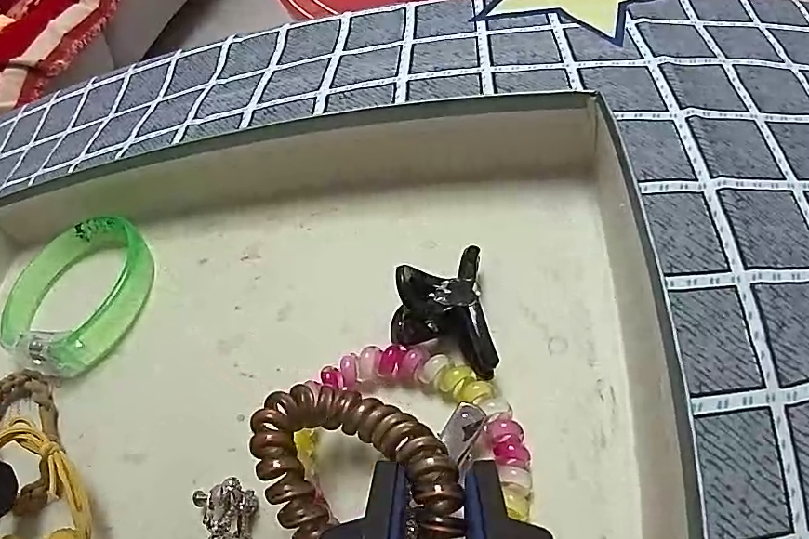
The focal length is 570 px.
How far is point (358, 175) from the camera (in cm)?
20.2
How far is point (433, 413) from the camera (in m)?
0.16
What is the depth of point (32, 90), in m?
0.84
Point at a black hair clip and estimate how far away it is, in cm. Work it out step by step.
Pixel: (441, 308)
Endpoints: (391, 328), (484, 312)
Apparent size = sqrt((484 - 391)^2 + (328 - 312)^2) = 94 px
True size ≈ 2.7 cm
Distance from the camera = focal length * true size / apparent size = 570 * 2.7 / 94 = 16.4 cm
